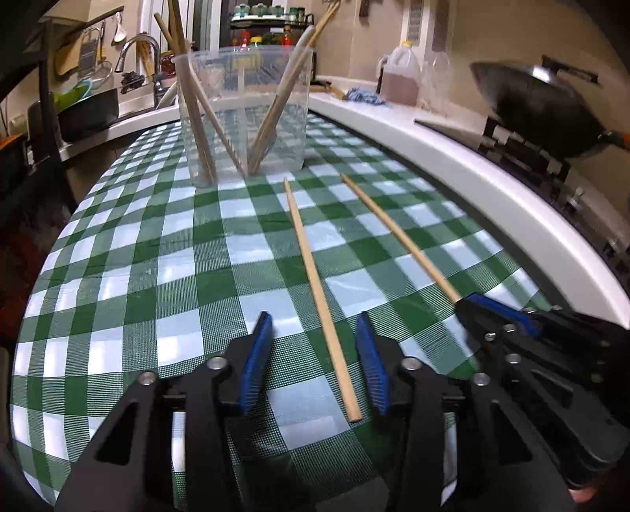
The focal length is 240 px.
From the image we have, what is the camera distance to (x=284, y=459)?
0.078m

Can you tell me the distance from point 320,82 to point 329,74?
225 mm

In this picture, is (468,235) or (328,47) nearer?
(468,235)

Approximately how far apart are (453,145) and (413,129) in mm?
70

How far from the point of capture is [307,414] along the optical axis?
0.316 feet

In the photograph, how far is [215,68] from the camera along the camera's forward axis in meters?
0.168

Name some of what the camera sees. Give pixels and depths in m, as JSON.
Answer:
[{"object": "green-and-white checked tablecloth", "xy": [157, 252], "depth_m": 0.166}]

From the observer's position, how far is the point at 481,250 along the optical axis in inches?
7.77

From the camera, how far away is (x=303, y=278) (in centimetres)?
16.0

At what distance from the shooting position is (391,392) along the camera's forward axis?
69 millimetres

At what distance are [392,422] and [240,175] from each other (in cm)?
27.2

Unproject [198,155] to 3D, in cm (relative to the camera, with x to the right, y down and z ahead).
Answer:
(-12.6, -10.9, 22.5)

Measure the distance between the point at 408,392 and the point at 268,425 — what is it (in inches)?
2.57

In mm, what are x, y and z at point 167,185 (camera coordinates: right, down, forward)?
(-180, -86, 248)

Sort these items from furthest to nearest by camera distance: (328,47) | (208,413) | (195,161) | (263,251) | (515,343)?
(328,47) > (195,161) > (263,251) > (515,343) > (208,413)

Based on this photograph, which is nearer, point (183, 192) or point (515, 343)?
point (515, 343)

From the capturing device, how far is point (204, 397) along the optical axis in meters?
0.060

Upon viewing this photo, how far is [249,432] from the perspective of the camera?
0.087 metres
